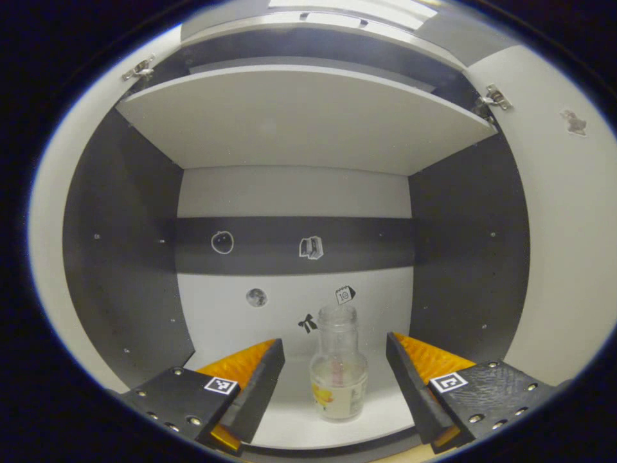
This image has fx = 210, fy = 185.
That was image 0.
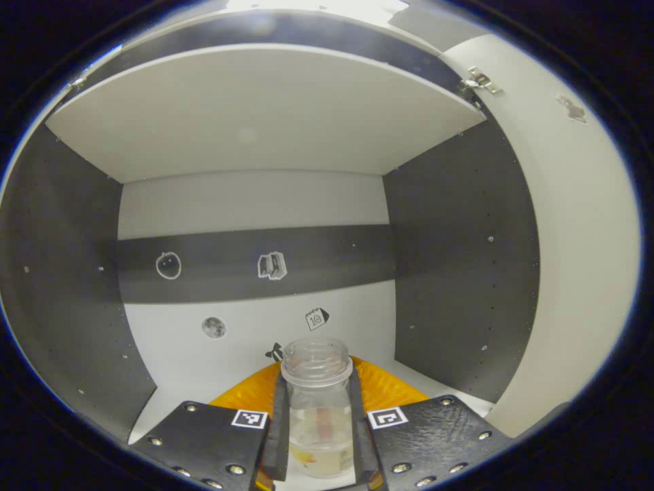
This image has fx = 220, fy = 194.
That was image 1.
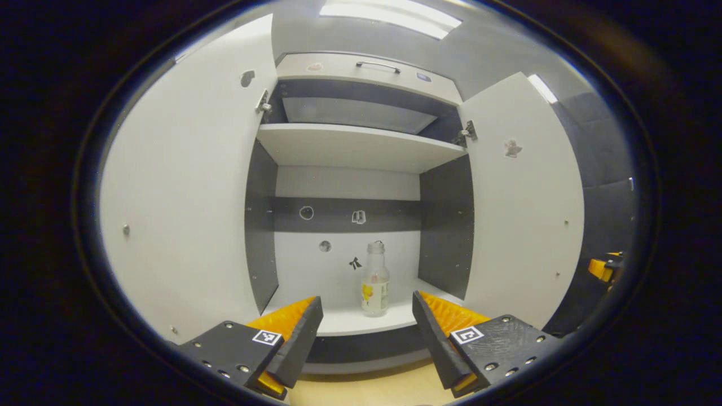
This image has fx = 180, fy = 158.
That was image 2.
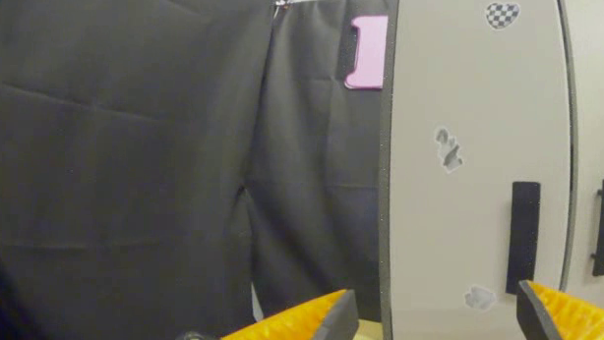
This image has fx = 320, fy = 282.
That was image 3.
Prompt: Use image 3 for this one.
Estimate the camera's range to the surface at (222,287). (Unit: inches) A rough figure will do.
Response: ~41 inches.

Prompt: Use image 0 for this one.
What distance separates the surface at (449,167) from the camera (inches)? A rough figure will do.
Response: ~12 inches.

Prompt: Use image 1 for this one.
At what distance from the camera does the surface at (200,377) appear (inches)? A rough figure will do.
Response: ~10 inches.

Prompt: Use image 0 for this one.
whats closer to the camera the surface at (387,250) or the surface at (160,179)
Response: The surface at (160,179).

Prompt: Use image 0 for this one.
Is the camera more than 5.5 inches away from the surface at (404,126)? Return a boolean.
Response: True

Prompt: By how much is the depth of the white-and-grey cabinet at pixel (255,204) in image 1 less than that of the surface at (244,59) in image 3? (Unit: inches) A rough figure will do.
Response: 33 inches.

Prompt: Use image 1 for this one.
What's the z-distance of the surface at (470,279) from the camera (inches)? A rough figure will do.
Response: ~10 inches.

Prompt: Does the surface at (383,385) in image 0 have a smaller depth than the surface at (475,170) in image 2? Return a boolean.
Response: True

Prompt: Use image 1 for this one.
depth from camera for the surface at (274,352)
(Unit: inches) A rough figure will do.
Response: ~12 inches.

